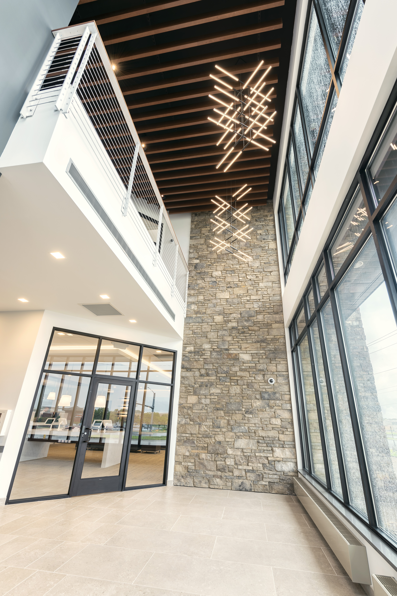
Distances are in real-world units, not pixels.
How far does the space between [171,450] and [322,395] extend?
4.19 metres

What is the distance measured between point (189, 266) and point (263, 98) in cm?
479

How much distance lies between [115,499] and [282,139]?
333 inches

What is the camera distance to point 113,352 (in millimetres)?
6809

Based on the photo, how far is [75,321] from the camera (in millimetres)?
6441

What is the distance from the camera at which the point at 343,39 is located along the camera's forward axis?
3146mm

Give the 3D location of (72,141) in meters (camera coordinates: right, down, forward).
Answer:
(-1.27, -1.57, 3.00)

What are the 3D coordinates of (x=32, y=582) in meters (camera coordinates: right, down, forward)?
(-1.54, 2.63, 2.75)

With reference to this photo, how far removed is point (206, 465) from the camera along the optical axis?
695cm

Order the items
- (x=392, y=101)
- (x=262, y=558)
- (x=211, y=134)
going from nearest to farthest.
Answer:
(x=392, y=101)
(x=262, y=558)
(x=211, y=134)

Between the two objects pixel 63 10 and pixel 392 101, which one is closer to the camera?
pixel 392 101

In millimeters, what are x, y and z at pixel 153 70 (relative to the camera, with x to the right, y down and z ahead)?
(-864, -4359, 5695)

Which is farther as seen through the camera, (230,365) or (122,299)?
(230,365)

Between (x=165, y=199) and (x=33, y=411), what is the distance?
22.4 feet

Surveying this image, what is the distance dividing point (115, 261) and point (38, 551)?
349cm

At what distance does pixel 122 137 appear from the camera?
22.0 ft

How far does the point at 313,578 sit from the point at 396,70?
178 inches

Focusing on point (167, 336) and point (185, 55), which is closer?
point (185, 55)

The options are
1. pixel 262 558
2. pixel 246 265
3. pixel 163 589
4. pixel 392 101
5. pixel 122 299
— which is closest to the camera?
pixel 392 101

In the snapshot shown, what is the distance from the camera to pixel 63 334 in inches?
246

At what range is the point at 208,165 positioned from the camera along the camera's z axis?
26.6ft

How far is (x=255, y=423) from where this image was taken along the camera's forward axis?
7074 mm

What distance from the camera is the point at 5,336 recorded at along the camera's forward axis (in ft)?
19.4
